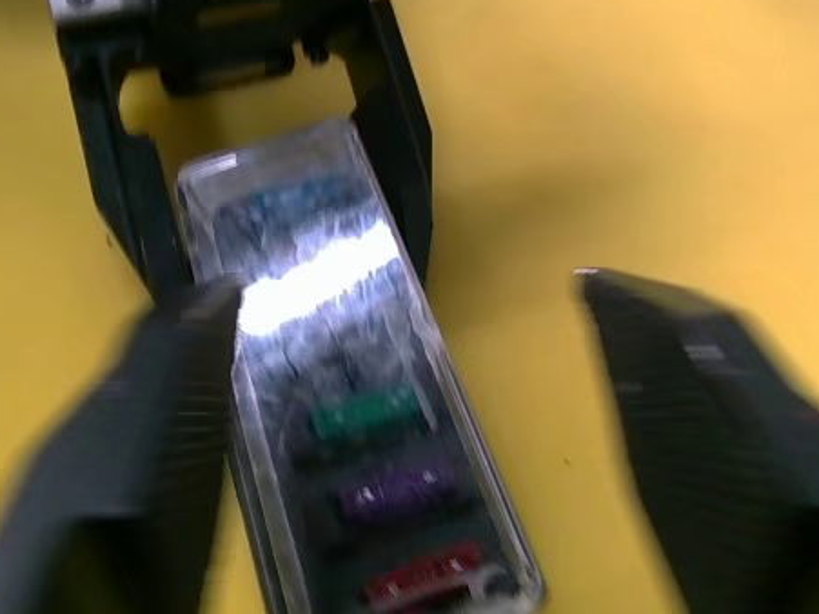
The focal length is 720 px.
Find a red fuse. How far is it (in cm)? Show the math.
Location: (431, 576)
Edges: (367, 598), (480, 560)
Span in the image = sqrt((480 - 367)**2 + (598 - 560)**2) = 119 px
Real span ~ 1.9 cm
Depth = focal length * real span / span in the image = 720 * 1.9 / 119 = 11.5 cm
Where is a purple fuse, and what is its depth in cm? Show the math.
Location: (382, 498)
Edges: (341, 508), (455, 480)
Span in the image = sqrt((455 - 341)**2 + (508 - 480)**2) = 117 px
Real span ~ 2.0 cm
Depth = focal length * real span / span in the image = 720 * 2.0 / 117 = 12.3 cm
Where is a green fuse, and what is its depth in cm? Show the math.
Location: (362, 416)
Edges: (313, 428), (419, 402)
Span in the image = sqrt((419 - 313)**2 + (428 - 402)**2) = 109 px
Real span ~ 1.9 cm
Depth = focal length * real span / span in the image = 720 * 1.9 / 109 = 12.6 cm
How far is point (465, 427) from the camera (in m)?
0.124
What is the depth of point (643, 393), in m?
0.087
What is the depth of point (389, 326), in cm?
13.2
